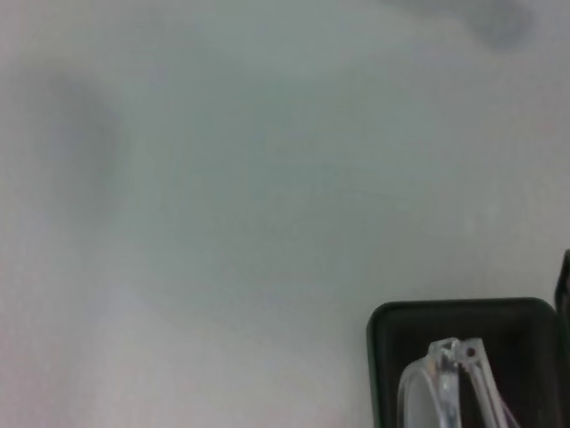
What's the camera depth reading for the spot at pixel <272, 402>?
9.5 inches.
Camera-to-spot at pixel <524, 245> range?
10.3 inches.
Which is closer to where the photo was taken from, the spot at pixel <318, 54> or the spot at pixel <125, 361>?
The spot at pixel <125, 361>.
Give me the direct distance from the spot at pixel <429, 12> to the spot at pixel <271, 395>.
6.9 inches.
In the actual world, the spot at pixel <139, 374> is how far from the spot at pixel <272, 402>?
1.9 inches.
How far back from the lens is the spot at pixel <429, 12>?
11.7 inches.
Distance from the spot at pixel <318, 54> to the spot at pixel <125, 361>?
5.8 inches.
